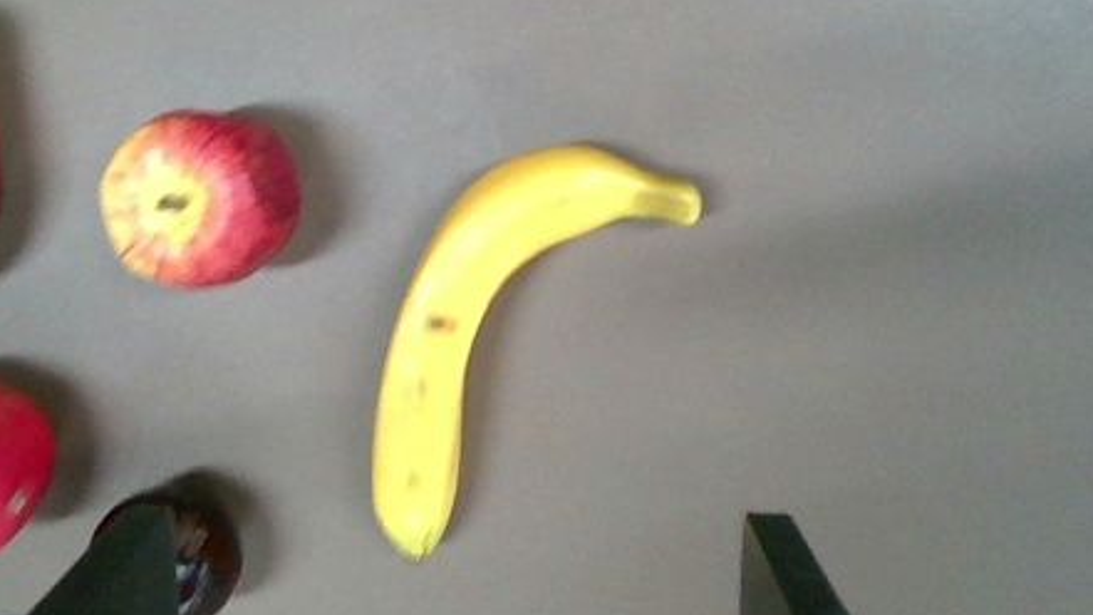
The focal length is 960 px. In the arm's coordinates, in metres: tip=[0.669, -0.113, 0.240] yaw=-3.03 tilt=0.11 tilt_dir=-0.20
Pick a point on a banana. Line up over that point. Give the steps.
Banana: pixel (541, 199)
Going straight down, the gripper lands at: (556, 315)
Offset right in the image ≈ -0.002 m
Offset up in the image ≈ 0.051 m
Image right, in the arm's axes = (cos(yaw), sin(yaw)) = (cos(-3.03), sin(-3.03)) = (-0.994, -0.111)
Image up, in the arm's axes = (-sin(yaw), cos(yaw)) = (0.111, -0.994)
Move = offset right × image right + offset up × image up = -0.002 × (-0.994, -0.111) + 0.051 × (0.111, -0.994) = (0.008, -0.050) m
Goal = tip + move = (0.669, -0.113) + (0.008, -0.050) = (0.677, -0.163) m
Distance to move = √(0.008² + (-0.050)²) = 0.051 m
Lined up before moving (within 0.02 m)? 0.051 ≥ 0.02, so no
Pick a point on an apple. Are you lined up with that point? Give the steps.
Apple: pixel (199, 194)
Going straight down, the gripper lands at: (556, 315)
Offset right in the image ≈ -0.125 m
Offset up in the image ≈ 0.056 m
Image right, in the arm's axes = (cos(yaw), sin(yaw)) = (cos(-3.03), sin(-3.03)) = (-0.994, -0.111)
Image up, in the arm's axes = (-sin(yaw), cos(yaw)) = (0.111, -0.994)
Move = offset right × image right + offset up × image up = -0.125 × (-0.994, -0.111) + 0.056 × (0.111, -0.994) = (0.130, -0.042) m
Goal = tip + move = (0.669, -0.113) + (0.130, -0.042) = (0.799, -0.155) m
Distance to move = √(0.130² + (-0.042)²) = 0.137 m
Lined up (within 0.02 m)? 0.137 ≥ 0.02, so no
